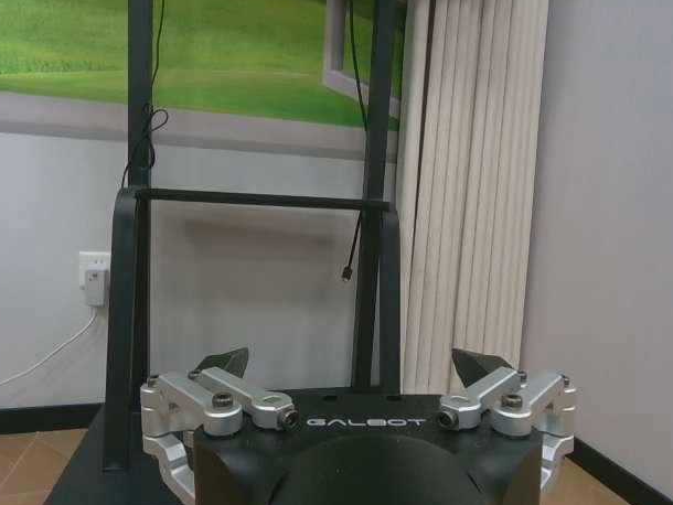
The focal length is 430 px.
- Tell me the distance between the camera and point (172, 25). Use a full sentence.
- The distance from the camera to point (172, 25) is 0.966 meters.
- Tell me the distance between the camera and point (187, 233). Use a full sentence.
- The distance from the camera to point (187, 233) is 1.034 meters.
- Tell me the distance between the camera and point (622, 38). Use a full sentence.
- The distance from the camera to point (622, 38) is 0.941 meters.
- Tell me the distance between the camera and point (616, 186). Use a full sentence.
- The distance from the camera to point (616, 186) is 0.949 meters.
- Tell me the distance between the camera and point (196, 266). Use a full sentence.
- The distance from the camera to point (196, 266) is 1.050 meters.
- Tell me the distance between the camera and point (544, 41). Use a full sentence.
- The distance from the camera to point (544, 41) is 1.085 meters.
- I need to know: is point (436, 348) over 0.8 meters from the camera? True or false?
- True
- How much is the distance from point (616, 186) to point (196, 266)? Use a full sentence.
- The direct distance between point (616, 186) and point (196, 266) works out to 0.976 meters.
